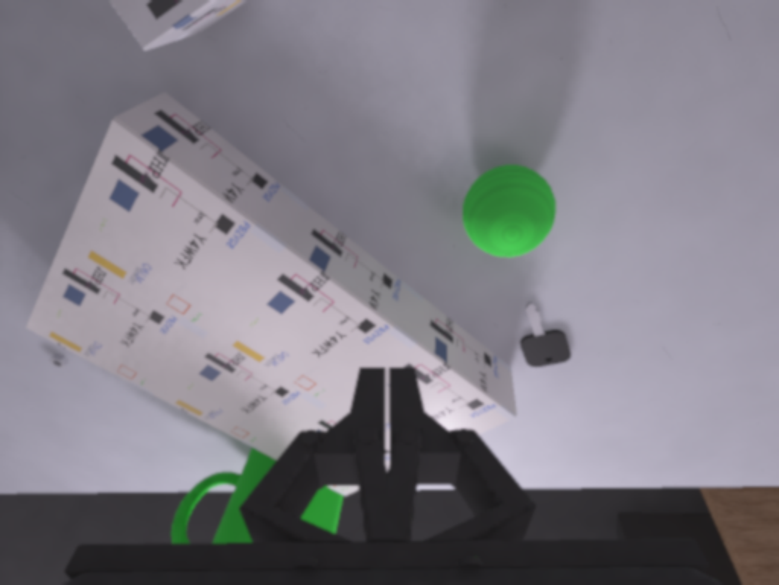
Relative to the end effector, the ball falls on the right.
Moving straight along its axis, the tool tip reaches the level of the ball after 0.049 metres.
The left/right gap between the gripper fingers and the nut measures 0.237 metres to the left.
The along-axis distance from the fingertips to the key works out to 0.081 metres.
